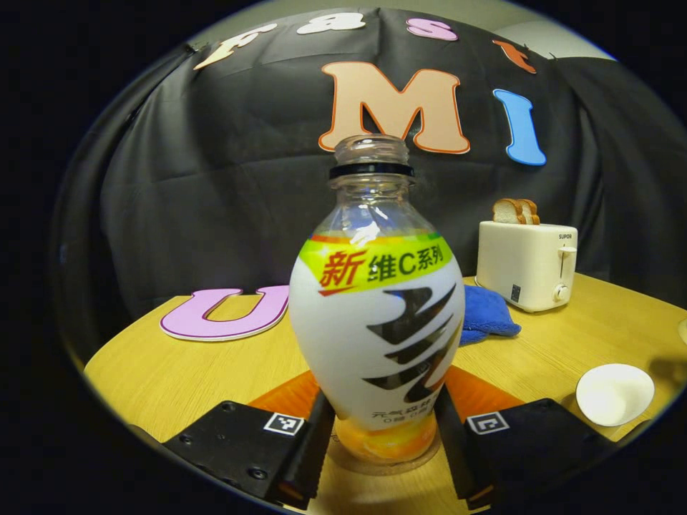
> Given the toaster at (527, 265) and the bottle at (376, 314), return the one farther from the camera.
toaster
> Which is further into the scene, point (490, 403) or point (540, 280)?
point (540, 280)
> Find the distance between point (243, 294) and the camera. (Unit: inches) Number only.
24.0
> Tell me the distance from the viewpoint to point (363, 92). (Unit: inches) Number only.
17.0
> So which is further, point (371, 263) or point (215, 251)?
point (215, 251)
> How far from the camera would you say point (331, 416) is? (Unit: inches) Number only.
3.7
